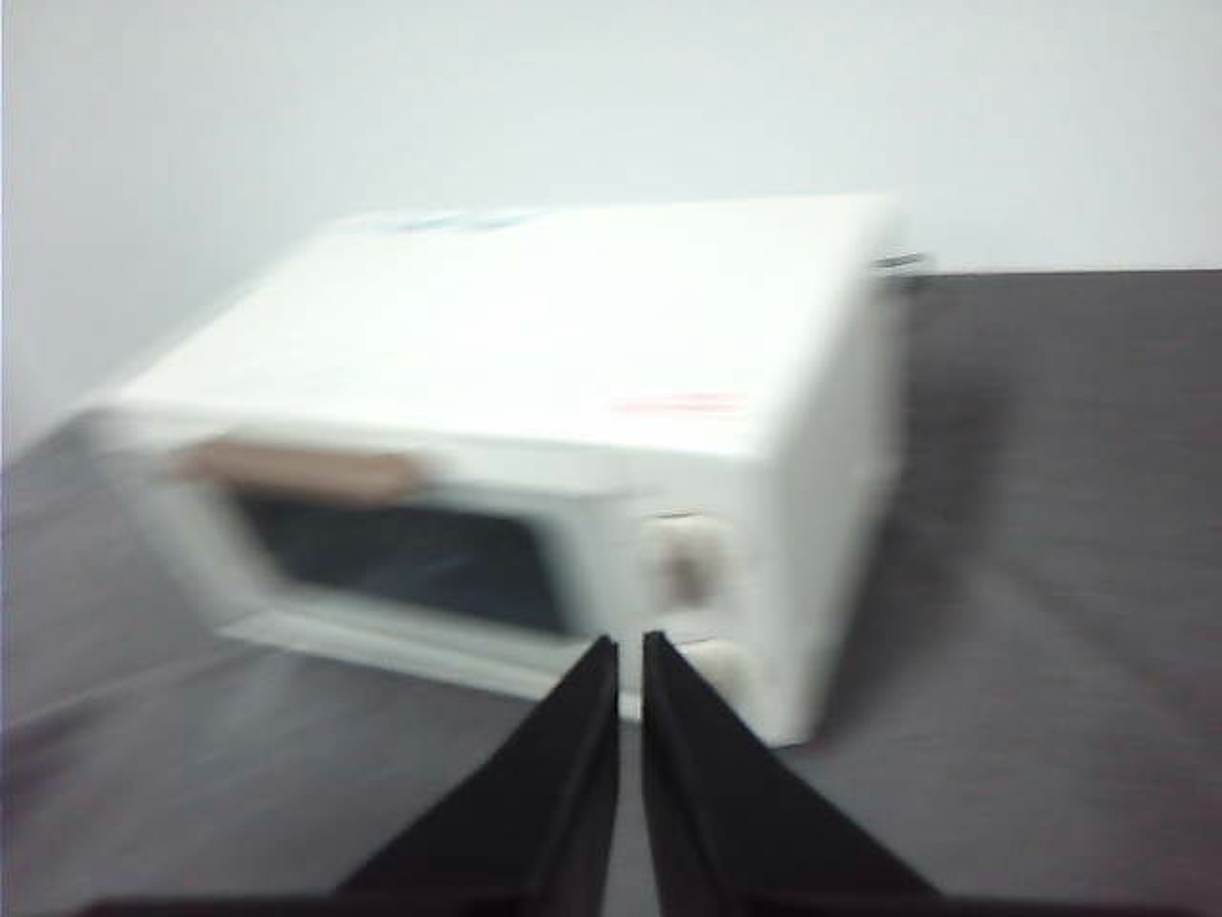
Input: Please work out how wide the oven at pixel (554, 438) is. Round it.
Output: 27 centimeters
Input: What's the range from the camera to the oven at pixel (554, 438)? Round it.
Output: 33 centimeters
